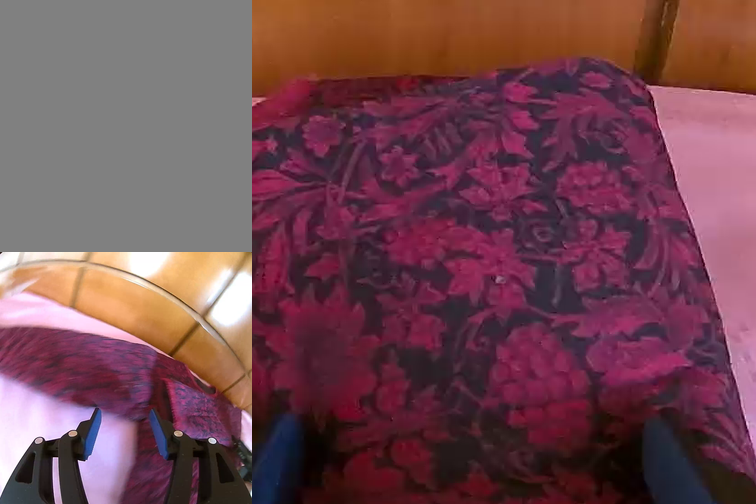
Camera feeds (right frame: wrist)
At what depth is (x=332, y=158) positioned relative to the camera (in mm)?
162

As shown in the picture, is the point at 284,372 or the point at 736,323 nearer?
the point at 284,372

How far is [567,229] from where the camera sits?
15.2cm

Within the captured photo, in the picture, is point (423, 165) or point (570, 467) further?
point (423, 165)

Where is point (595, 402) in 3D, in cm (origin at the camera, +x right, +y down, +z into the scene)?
(2.1, 3.4, 12.6)

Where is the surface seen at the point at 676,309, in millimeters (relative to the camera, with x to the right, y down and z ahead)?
(44, 14, 141)

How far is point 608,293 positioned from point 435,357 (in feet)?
0.152

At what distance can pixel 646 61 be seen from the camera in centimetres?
38.1

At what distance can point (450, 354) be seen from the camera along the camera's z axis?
5.20 inches

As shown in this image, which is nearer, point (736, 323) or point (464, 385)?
point (464, 385)

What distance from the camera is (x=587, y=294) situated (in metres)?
0.142

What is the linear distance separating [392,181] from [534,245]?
45mm

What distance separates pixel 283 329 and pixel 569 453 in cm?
7.7

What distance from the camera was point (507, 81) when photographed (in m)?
0.180

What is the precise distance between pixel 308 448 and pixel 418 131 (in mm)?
97

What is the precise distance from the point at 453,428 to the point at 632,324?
0.166 ft

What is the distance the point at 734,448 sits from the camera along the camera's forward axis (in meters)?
0.116

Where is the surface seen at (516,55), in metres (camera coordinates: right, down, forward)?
(0.009, -0.130, 0.359)

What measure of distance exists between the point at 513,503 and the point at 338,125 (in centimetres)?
12.2

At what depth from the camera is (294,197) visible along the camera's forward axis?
0.511 ft

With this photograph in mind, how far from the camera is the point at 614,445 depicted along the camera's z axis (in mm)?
119
